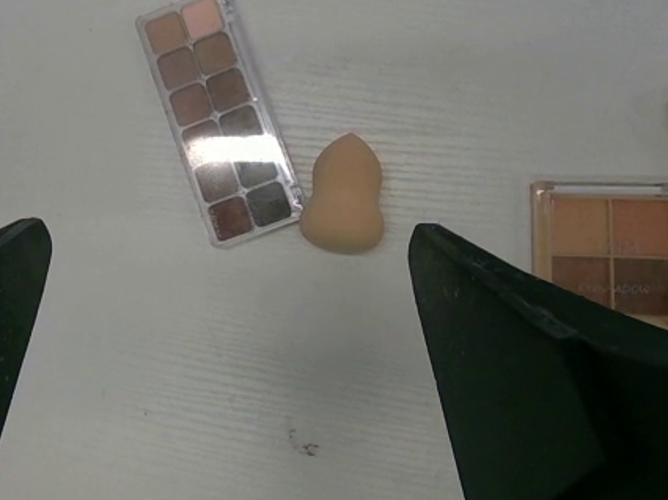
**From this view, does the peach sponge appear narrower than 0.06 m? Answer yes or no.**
yes

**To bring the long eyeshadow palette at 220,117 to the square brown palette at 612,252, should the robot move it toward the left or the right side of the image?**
right

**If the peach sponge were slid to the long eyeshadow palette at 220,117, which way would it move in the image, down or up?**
up

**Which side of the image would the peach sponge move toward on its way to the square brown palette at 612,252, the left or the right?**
right

